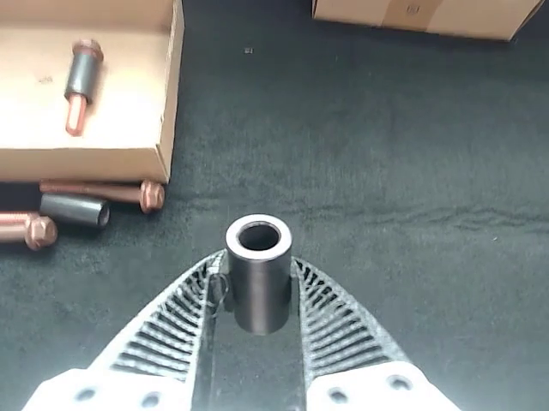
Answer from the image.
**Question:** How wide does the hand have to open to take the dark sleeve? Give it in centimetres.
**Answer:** about 1.8 centimetres

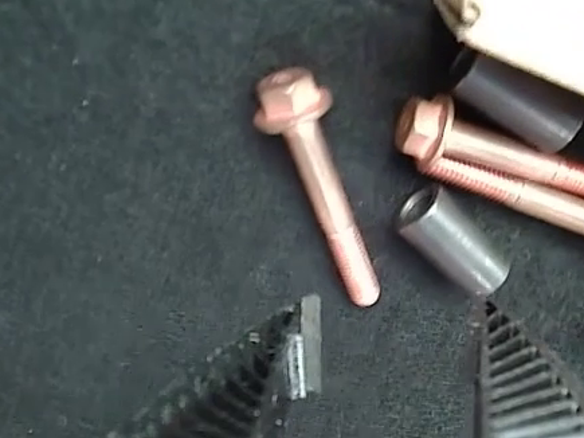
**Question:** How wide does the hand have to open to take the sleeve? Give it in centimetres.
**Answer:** about 1.6 centimetres

